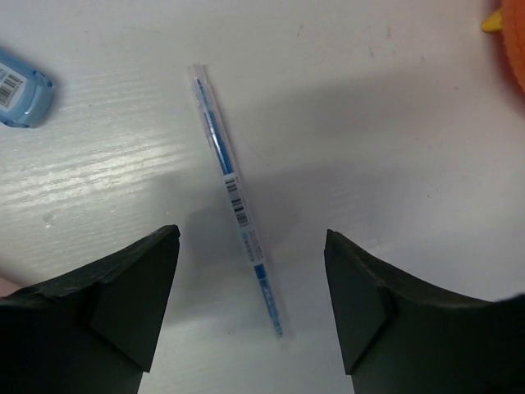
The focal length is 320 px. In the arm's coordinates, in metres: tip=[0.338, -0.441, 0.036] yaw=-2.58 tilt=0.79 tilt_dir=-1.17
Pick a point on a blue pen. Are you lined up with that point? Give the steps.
Blue pen: at (216, 131)
Going straight down, the gripper lands at: (245, 229)
Gap right in the picture ≈ -0.015 m
Gap up in the picture ≈ 0.050 m
Picture right, in the arm's axes = (cos(yaw), sin(yaw)) = (cos(-2.58), sin(-2.58)) = (-0.846, -0.533)
Picture up, in the arm's axes = (-sin(yaw), cos(yaw)) = (0.533, -0.846)
Move = gap right × picture right + gap up × picture up = -0.015 × (-0.846, -0.533) + 0.050 × (0.533, -0.846) = (0.039, -0.034) m
Target = tip + move = (0.338, -0.441) + (0.039, -0.034) = (0.377, -0.475) m
Length of the move = √(0.039² + (-0.034)²) = 0.052 m
Lined up (within 0.02 m)? 0.052 ≥ 0.02, so no
